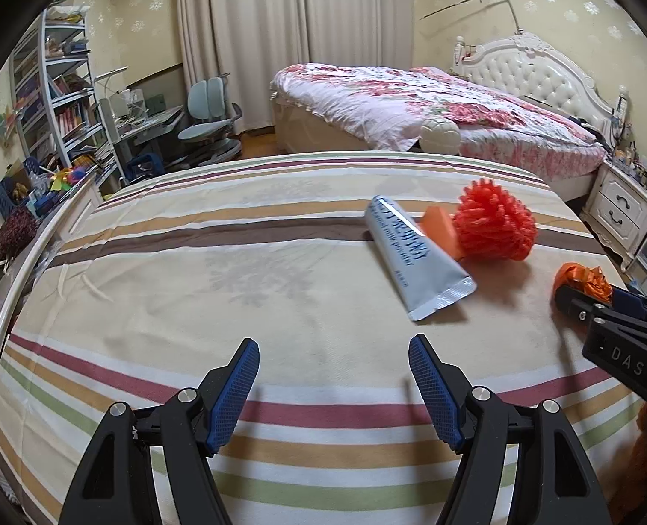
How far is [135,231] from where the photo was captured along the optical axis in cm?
24.4

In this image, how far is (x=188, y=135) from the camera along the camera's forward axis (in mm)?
1726

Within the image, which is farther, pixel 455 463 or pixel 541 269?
pixel 541 269

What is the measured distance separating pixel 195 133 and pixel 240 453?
7.232 ft

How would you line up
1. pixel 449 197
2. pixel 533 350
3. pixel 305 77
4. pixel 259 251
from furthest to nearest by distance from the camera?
pixel 305 77
pixel 449 197
pixel 259 251
pixel 533 350

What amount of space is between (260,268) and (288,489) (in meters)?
0.142

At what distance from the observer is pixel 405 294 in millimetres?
151

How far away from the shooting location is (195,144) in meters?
2.184

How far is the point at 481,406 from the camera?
0.061m

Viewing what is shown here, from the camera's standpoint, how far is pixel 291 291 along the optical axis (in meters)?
0.165

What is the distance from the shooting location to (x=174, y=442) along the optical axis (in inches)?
1.97

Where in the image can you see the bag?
(582, 277)

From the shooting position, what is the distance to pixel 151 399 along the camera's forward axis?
0.371ft

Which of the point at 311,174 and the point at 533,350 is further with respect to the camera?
the point at 311,174

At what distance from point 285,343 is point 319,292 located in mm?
40

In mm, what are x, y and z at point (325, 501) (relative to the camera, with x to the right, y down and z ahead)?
(-1, 101, 77)

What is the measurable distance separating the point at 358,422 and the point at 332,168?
0.864ft

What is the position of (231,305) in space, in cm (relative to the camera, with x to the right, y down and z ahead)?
(-6.0, 2.7, 16.1)

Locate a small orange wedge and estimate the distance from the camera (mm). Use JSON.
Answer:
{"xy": [441, 228], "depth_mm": 172}
